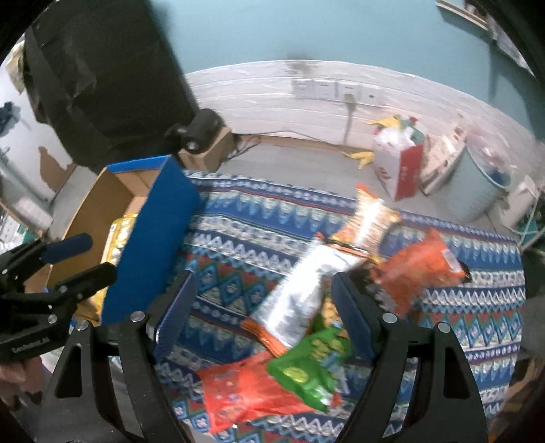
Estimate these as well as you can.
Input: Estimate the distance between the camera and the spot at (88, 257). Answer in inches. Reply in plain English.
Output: 13 in from the camera.
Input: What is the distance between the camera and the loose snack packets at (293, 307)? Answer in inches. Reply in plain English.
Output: 8 in, roughly.
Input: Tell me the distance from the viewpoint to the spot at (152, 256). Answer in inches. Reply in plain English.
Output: The camera is 11 in from the spot at (152, 256).
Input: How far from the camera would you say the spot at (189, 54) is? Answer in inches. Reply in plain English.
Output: 26 in.
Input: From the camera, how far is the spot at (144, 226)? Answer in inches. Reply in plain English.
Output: Depth: 10 in.
